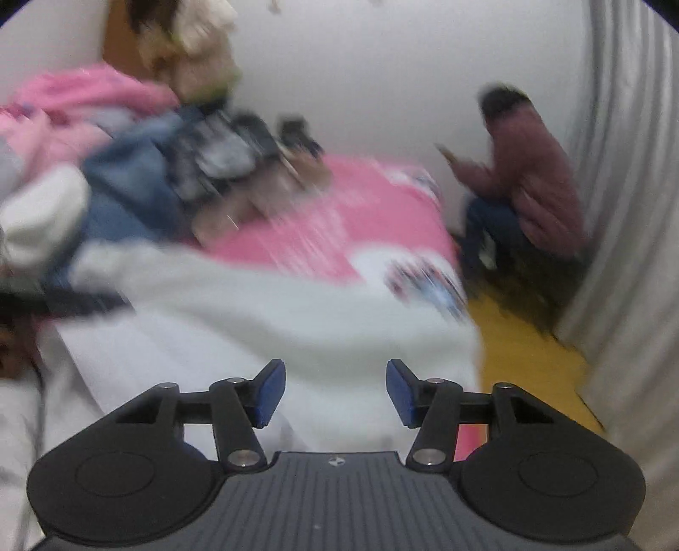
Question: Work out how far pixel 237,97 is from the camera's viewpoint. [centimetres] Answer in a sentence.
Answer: Along the camera's viewing axis, pixel 237,97 is 153.7 centimeters out.

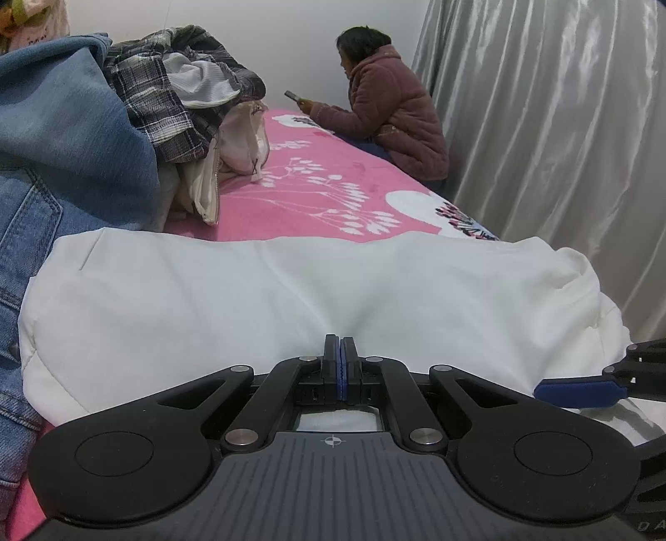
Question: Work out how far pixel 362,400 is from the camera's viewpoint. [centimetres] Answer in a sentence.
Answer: Along the camera's viewing axis, pixel 362,400 is 9.9 centimeters out.

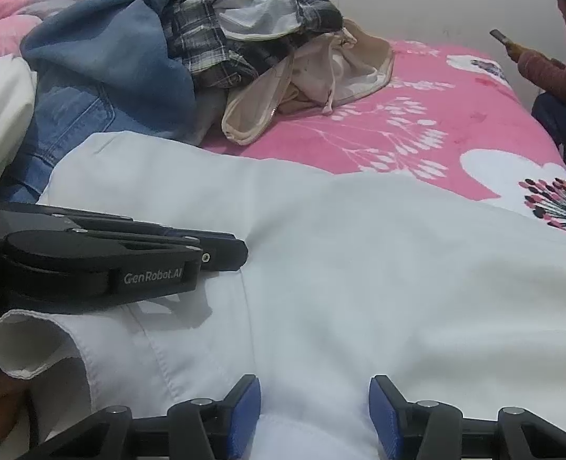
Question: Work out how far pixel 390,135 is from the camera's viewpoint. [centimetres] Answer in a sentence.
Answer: Along the camera's viewing axis, pixel 390,135 is 35.1 centimeters out.

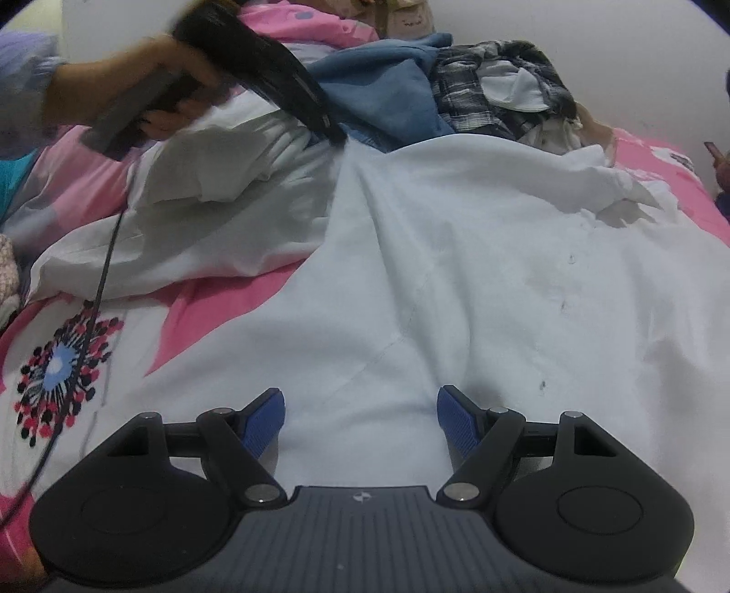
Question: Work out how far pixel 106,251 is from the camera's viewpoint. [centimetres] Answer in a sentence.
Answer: Along the camera's viewing axis, pixel 106,251 is 23.4 centimeters out.

